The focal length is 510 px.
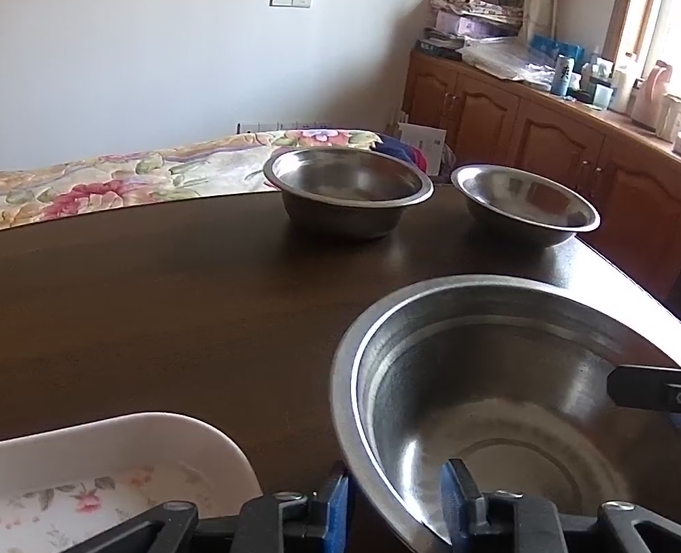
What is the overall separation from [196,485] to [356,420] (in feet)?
0.264

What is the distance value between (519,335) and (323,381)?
9.9 cm

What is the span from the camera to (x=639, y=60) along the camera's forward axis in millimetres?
1548

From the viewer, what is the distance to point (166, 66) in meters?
1.815

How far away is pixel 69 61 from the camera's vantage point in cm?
163.1

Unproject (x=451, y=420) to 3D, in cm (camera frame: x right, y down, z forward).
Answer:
(4.7, 6.1, 20.5)

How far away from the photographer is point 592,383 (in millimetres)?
205

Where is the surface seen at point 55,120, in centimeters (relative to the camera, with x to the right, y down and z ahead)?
(-113.6, -65.3, 171.9)

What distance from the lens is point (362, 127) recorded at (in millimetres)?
2288

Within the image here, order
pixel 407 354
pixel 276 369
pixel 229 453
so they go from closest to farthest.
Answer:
1. pixel 229 453
2. pixel 407 354
3. pixel 276 369

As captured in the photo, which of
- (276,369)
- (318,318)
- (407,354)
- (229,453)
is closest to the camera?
(229,453)

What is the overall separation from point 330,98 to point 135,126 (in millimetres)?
842

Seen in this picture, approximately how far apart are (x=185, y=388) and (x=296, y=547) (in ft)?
0.532

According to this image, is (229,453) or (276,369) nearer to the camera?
(229,453)

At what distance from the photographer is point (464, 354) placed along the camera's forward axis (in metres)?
0.214

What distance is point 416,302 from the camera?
201 millimetres

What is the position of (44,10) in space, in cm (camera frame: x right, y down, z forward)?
(-113.3, -104.1, 147.6)

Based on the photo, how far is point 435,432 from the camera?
0.199 metres

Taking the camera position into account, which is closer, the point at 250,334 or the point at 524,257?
the point at 250,334

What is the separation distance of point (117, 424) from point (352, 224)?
0.764 feet

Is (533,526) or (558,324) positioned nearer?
(533,526)

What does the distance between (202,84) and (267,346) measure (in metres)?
1.917

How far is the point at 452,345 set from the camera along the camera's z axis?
8.36 inches
